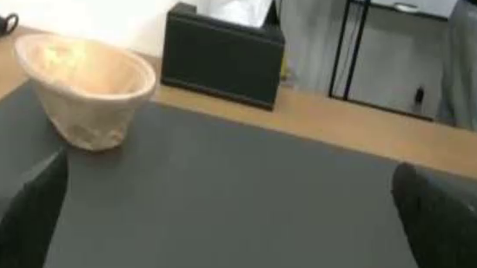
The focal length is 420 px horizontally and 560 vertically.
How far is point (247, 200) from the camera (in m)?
0.455
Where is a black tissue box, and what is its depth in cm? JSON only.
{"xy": [215, 57], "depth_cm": 70.7}
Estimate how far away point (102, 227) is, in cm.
37.8
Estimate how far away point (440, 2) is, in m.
2.670
